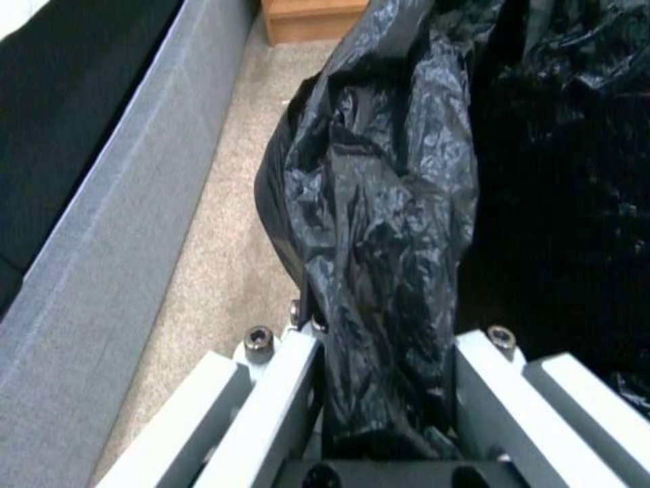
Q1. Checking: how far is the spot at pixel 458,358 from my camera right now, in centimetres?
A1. About 9 cm from the camera.

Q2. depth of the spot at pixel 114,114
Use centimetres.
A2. Approximately 50 cm.

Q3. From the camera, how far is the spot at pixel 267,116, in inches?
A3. 30 in or so.

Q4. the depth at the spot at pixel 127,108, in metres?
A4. 0.52 m from the camera.

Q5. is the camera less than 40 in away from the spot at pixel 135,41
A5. Yep

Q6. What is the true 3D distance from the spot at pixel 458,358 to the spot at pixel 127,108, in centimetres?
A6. I'd say 58 cm.

